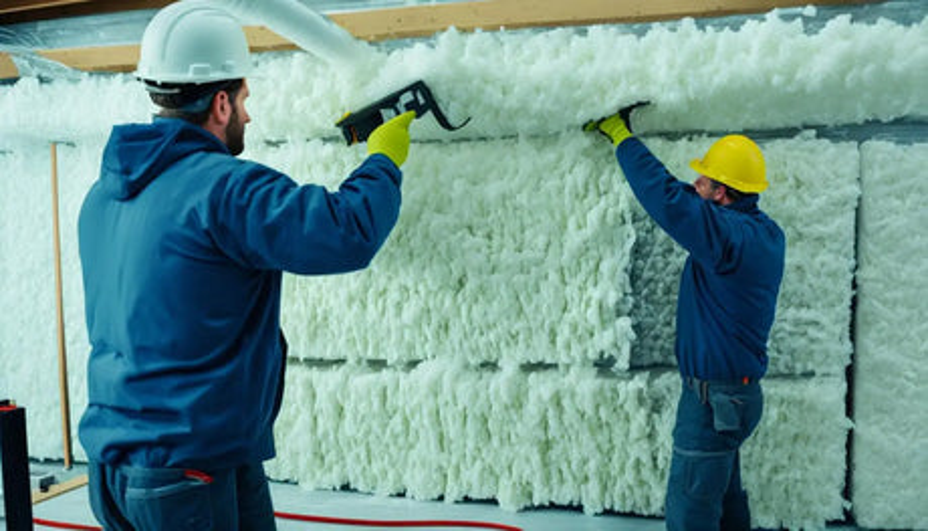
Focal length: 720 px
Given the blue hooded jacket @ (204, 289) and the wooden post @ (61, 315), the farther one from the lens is the wooden post.
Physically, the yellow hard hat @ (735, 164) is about 23 centimetres in length.
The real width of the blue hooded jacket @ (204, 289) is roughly 49 centimetres.
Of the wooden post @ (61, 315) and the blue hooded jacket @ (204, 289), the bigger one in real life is the wooden post.
